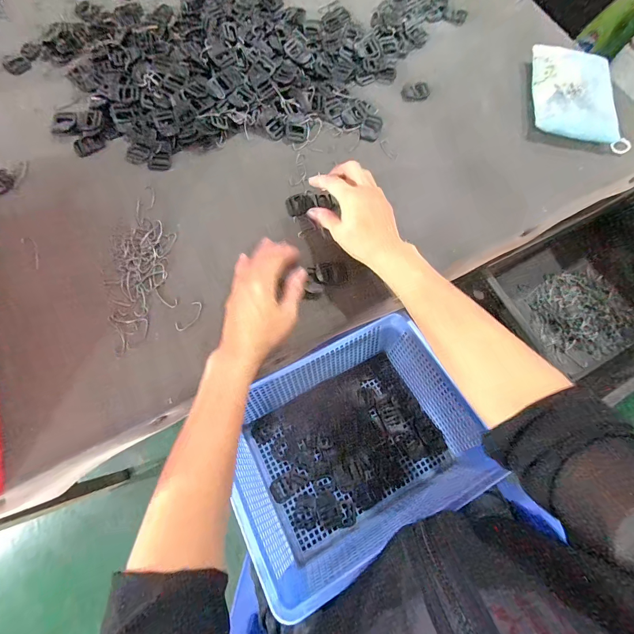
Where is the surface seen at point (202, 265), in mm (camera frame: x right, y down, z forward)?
(-140, -62, 399)

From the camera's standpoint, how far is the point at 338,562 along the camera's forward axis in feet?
1.173

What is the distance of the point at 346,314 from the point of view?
1.281 ft

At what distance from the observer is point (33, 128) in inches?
17.85

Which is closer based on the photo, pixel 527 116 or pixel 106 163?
pixel 106 163

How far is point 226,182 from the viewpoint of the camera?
0.440 m

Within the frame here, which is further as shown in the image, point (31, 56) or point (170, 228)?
point (31, 56)

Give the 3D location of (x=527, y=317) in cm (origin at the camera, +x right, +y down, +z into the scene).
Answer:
(38.0, 0.2, 59.2)

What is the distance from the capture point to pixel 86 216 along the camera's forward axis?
0.408 m

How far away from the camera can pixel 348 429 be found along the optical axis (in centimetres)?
47.8

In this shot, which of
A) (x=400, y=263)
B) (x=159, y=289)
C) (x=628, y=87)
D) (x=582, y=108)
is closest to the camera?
(x=400, y=263)

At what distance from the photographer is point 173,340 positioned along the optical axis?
368 mm

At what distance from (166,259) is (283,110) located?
26.9 centimetres

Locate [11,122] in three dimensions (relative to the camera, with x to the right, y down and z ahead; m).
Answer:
(-0.424, -0.270, 0.456)

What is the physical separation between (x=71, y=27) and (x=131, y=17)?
91 mm

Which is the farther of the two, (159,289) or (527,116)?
(527,116)

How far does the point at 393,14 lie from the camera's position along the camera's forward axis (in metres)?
0.540

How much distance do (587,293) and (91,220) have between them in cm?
80.6

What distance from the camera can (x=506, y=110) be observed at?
51.4cm

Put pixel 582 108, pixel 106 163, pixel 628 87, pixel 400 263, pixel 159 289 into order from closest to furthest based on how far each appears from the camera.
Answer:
1. pixel 400 263
2. pixel 159 289
3. pixel 106 163
4. pixel 582 108
5. pixel 628 87

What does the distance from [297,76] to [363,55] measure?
0.121 m

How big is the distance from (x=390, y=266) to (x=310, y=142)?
24.1 centimetres

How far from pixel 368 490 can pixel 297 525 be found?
0.104 m
